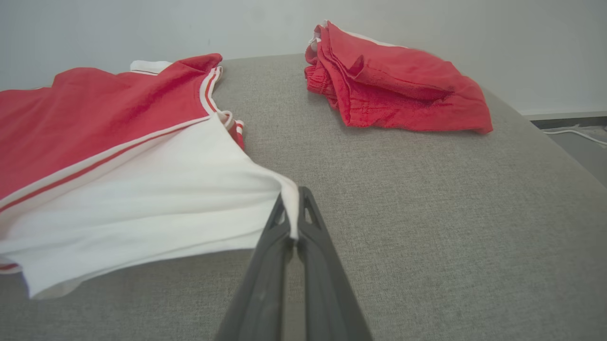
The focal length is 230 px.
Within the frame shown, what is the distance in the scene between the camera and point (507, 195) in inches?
6.85

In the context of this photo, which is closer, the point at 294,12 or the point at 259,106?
the point at 259,106

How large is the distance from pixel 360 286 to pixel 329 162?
0.319ft

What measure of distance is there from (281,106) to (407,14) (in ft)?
1.430

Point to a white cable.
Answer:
[587,137]

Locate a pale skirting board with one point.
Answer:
(559, 114)

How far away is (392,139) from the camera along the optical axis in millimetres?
215

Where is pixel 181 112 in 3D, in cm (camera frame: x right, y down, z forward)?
(-11.7, -5.5, 22.3)

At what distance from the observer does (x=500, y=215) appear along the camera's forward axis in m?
0.164

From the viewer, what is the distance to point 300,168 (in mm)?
196

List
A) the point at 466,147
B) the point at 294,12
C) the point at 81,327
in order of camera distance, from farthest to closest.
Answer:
1. the point at 294,12
2. the point at 466,147
3. the point at 81,327

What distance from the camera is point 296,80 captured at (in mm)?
303

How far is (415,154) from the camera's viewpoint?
20.3 centimetres

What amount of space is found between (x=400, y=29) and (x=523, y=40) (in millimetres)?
297

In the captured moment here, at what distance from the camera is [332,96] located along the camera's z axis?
24.4 centimetres

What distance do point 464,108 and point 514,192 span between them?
8.2 cm

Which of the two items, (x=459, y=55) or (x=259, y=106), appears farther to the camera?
(x=459, y=55)

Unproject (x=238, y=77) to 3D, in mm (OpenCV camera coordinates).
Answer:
(-88, -125, 317)

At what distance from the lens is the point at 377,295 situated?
0.449 ft
